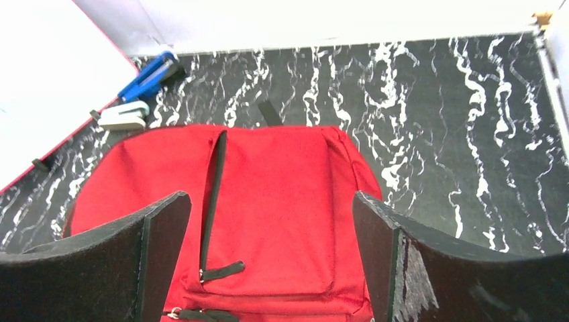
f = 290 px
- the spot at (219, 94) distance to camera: 24 in
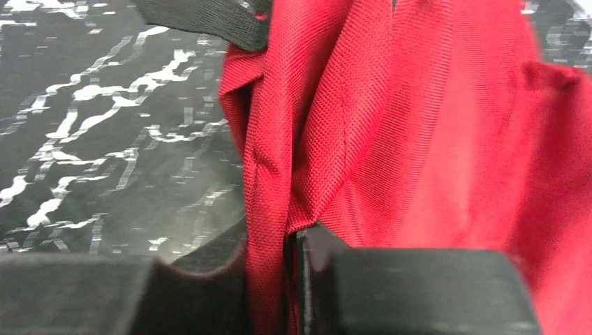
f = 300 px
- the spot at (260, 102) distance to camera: 4 in
